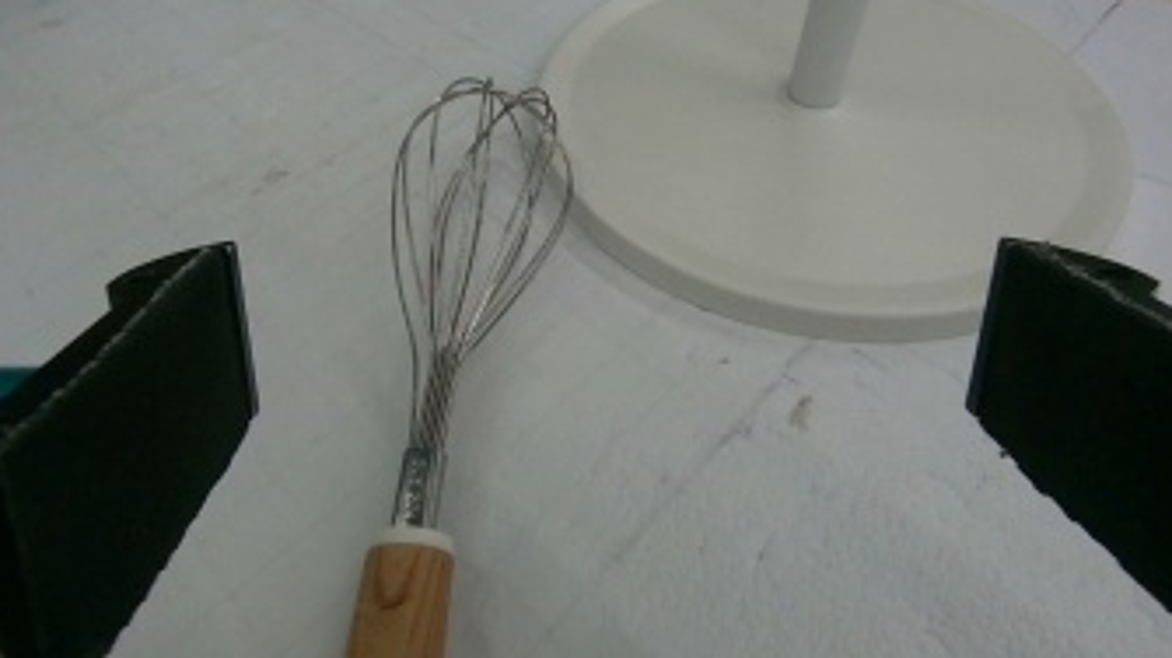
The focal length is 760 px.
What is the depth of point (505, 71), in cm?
32.5
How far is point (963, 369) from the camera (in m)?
0.211
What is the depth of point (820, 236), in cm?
23.4
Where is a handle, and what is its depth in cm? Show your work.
Pixel: (400, 607)
Opposite edges: (360, 589), (451, 598)
Size in pixels = √((451 - 360)² + (598 - 589)²) = 91 px
Real size ≈ 1.9 cm
Depth = focal length × real size / size in pixels = 760 × 1.9 / 91 = 15.9 cm
